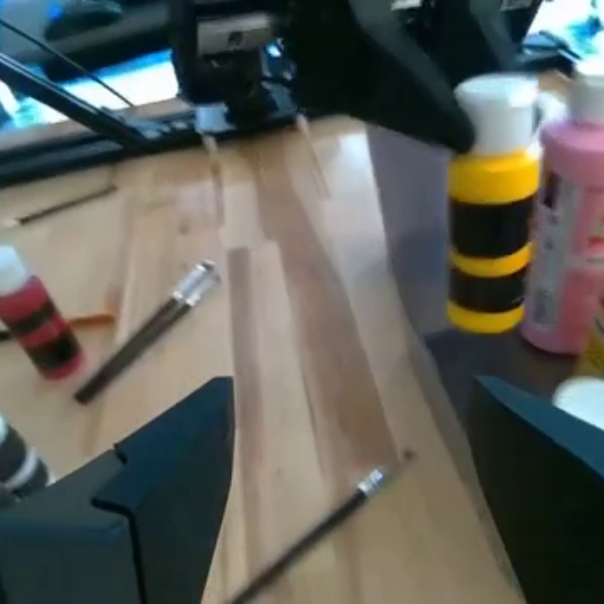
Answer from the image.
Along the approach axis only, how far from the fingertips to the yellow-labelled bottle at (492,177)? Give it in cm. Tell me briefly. Approximately 9.7 centimetres.
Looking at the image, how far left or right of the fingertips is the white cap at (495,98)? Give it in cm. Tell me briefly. I'd say 5.1 centimetres right.
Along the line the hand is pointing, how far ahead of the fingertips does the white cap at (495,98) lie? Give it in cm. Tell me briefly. Approximately 9.3 centimetres.
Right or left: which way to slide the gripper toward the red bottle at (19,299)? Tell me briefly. I'd say left.
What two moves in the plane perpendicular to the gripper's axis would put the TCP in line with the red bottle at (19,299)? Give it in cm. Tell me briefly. Go 19.0 centimetres left and 6.1 centimetres down.
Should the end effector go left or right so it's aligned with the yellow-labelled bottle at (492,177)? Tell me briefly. Pretty sure it's right.
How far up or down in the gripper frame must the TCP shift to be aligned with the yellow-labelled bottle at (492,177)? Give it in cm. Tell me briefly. Just 3.0 centimetres up.
